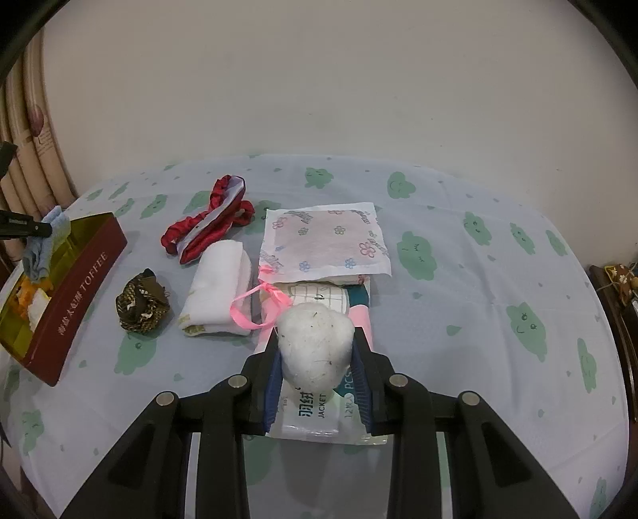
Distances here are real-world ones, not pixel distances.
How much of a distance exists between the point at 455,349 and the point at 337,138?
0.369 metres

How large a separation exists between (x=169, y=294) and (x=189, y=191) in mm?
226

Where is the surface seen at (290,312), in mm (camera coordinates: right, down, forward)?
(-12, 19, 110)

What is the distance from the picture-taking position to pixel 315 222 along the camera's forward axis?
20.0 centimetres

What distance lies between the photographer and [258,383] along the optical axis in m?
0.074

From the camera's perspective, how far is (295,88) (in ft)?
1.065

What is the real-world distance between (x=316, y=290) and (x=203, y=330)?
93 mm

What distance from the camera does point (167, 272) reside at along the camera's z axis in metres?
0.231

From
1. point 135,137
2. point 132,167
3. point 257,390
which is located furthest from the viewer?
point 132,167

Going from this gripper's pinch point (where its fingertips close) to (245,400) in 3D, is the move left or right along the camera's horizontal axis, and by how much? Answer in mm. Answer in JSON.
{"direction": "left", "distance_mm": 25}

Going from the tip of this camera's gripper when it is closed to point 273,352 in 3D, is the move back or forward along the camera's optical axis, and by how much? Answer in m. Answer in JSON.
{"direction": "back", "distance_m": 0.035}

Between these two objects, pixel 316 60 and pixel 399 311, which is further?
pixel 316 60

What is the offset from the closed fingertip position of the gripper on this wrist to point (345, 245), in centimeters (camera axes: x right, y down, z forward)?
(1.9, -5.6, 5.2)

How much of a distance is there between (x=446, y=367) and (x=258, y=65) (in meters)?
0.483

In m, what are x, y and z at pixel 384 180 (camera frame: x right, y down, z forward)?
(0.103, -0.142, 0.355)

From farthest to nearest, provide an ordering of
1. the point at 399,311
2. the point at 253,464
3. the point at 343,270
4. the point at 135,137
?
the point at 135,137, the point at 399,311, the point at 343,270, the point at 253,464

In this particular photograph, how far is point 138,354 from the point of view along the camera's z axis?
0.163m

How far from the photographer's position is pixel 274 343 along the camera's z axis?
0.101 metres

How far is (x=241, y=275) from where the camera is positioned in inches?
7.50

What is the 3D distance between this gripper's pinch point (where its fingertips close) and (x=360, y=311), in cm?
5.5

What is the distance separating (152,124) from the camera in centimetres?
38.3

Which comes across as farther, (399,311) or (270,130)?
(270,130)

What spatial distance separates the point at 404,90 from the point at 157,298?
0.434 metres

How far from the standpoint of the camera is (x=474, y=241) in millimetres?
264

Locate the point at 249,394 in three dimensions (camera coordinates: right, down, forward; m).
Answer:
(-0.023, 0.041, 0.073)

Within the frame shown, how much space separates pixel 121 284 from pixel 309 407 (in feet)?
0.826
